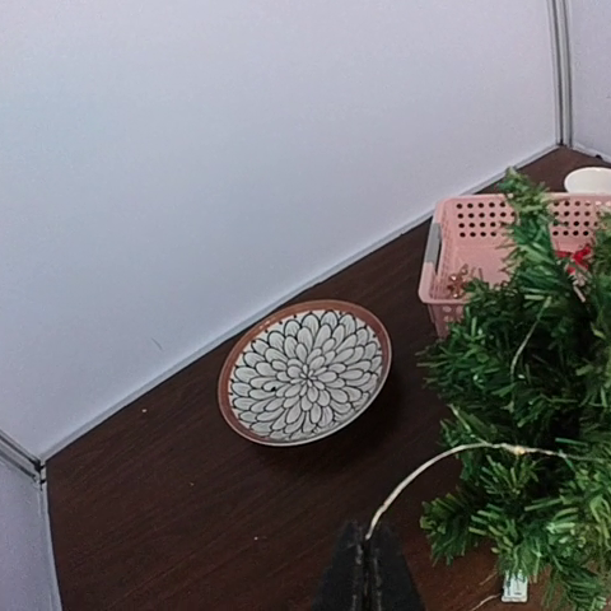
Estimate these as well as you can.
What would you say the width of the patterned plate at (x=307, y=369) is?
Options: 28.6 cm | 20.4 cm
20.4 cm
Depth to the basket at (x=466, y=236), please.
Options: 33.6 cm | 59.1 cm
59.1 cm
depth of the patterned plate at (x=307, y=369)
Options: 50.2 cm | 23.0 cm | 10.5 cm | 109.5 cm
50.2 cm
